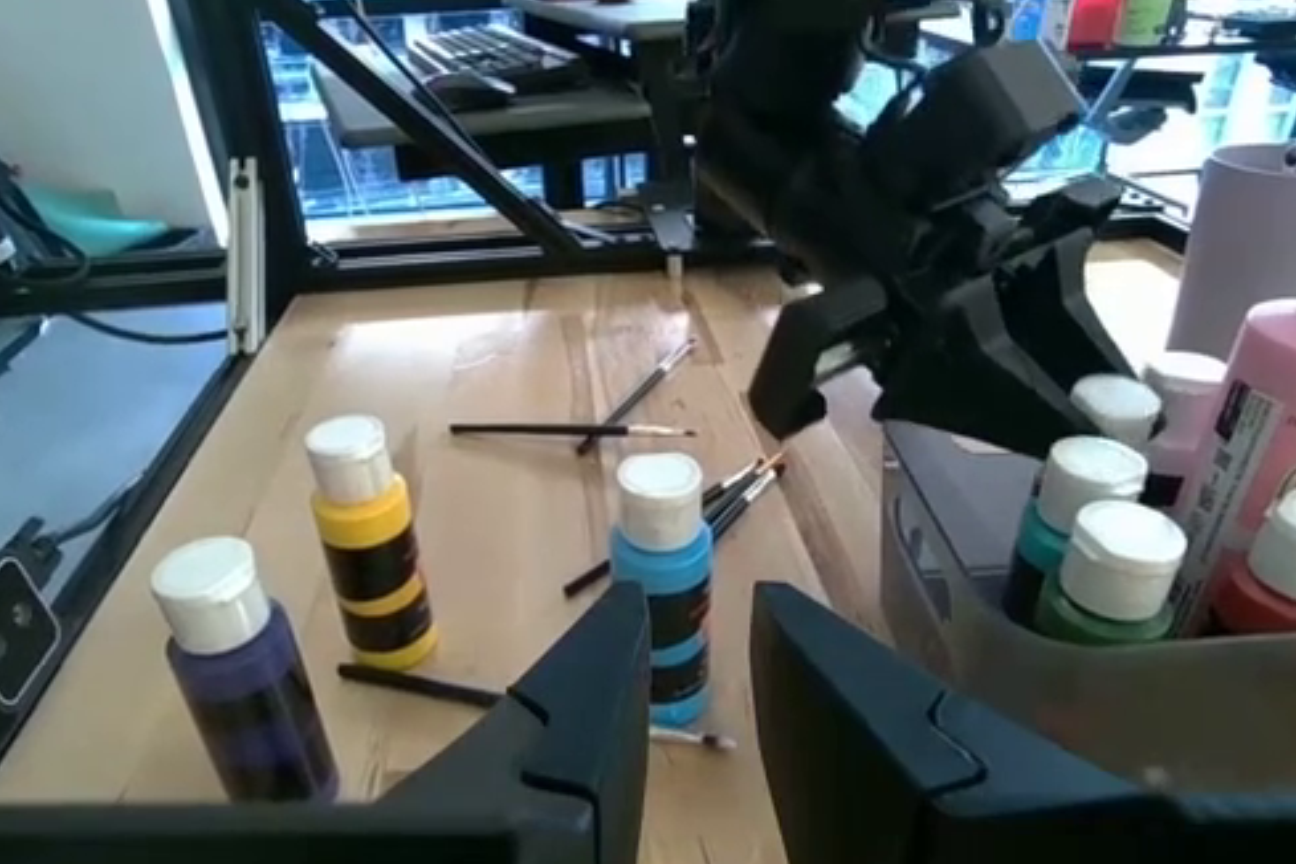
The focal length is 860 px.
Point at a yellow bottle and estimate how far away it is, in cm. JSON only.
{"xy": [361, 504], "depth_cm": 29.6}
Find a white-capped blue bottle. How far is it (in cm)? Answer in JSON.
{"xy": [661, 539], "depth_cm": 26.5}
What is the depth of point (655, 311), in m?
0.636
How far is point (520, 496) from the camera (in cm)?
43.7
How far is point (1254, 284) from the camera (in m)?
0.453
